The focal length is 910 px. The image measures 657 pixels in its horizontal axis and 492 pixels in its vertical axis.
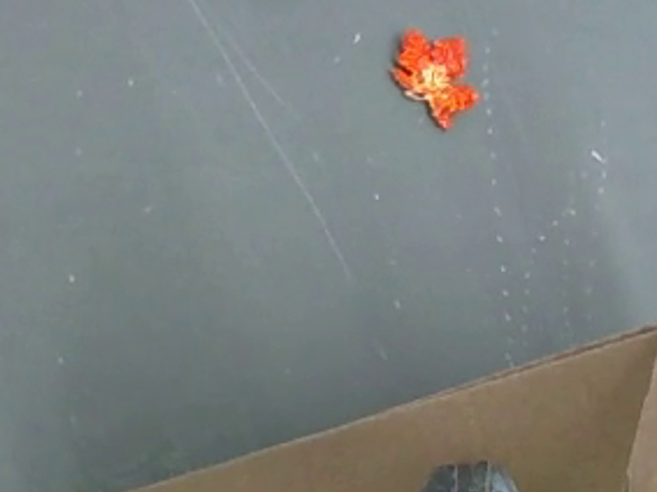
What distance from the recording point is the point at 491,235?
42.6cm

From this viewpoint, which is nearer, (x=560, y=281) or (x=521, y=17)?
(x=560, y=281)

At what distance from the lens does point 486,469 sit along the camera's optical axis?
0.143 meters

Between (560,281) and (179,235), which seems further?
(560,281)

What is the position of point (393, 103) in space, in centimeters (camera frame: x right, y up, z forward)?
(3.0, 6.3, 42.1)

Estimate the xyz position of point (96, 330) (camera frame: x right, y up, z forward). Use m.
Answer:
(-0.074, -0.028, 0.304)

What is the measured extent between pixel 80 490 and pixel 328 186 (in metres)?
0.160

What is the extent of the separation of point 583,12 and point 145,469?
0.386m

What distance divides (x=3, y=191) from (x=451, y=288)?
18.4 cm

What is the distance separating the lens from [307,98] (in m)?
0.393

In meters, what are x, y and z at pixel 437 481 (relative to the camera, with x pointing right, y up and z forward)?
(0.016, -0.035, 0.133)

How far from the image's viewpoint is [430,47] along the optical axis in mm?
438

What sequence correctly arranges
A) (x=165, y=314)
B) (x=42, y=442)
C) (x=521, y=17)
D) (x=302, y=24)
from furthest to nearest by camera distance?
(x=521, y=17) > (x=302, y=24) > (x=165, y=314) > (x=42, y=442)

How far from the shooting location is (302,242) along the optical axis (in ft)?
1.191

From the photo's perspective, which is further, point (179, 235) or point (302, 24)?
point (302, 24)

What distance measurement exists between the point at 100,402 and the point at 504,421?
0.179 metres

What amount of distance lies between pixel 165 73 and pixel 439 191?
131 mm

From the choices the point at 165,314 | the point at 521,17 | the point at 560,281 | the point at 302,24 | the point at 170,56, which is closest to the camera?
the point at 165,314

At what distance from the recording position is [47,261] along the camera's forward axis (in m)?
0.305

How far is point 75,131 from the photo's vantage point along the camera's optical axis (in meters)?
0.328

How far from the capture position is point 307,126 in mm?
387

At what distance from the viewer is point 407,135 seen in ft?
1.374
